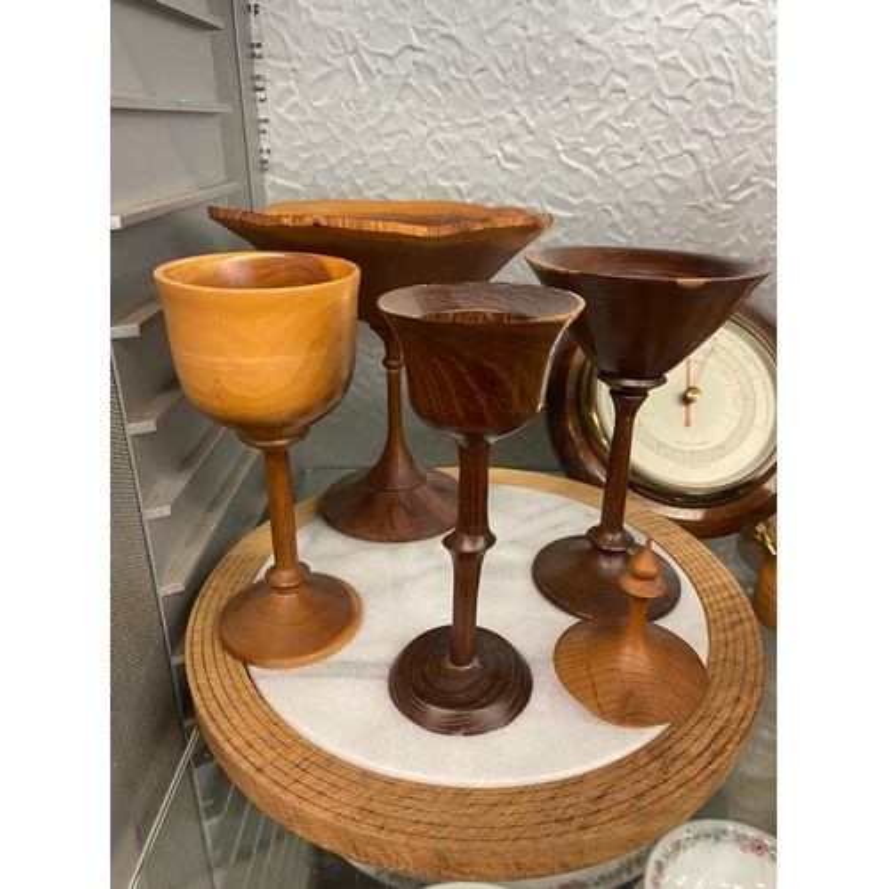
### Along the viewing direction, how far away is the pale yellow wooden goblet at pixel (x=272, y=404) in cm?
41.6 cm.

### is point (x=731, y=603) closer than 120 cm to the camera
Yep.

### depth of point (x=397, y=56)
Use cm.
65.3 cm.

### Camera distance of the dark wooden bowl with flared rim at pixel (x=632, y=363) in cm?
46.9 cm.

